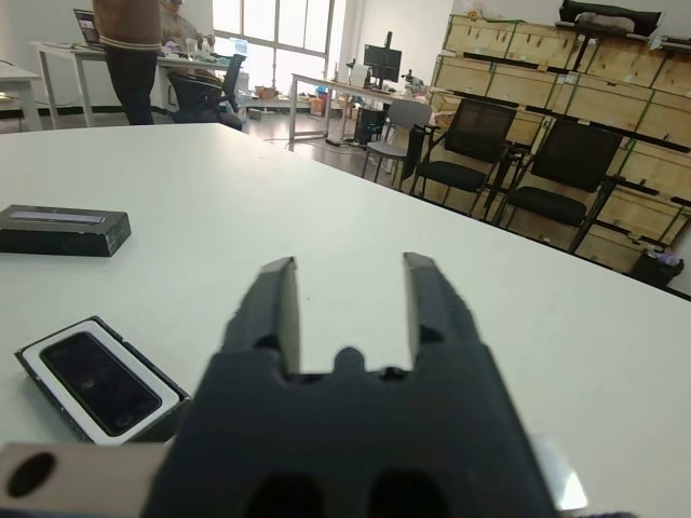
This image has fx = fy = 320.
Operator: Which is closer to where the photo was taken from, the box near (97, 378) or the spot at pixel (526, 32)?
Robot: The box near (97, 378).
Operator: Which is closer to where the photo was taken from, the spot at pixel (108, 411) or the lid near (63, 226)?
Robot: The spot at pixel (108, 411).
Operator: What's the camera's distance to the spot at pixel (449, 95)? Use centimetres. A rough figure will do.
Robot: 273 cm.
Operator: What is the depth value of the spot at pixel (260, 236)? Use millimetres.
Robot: 405 mm.
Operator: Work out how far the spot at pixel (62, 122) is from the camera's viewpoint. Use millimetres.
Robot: 2922 mm.
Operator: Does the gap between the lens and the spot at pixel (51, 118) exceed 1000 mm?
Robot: Yes.
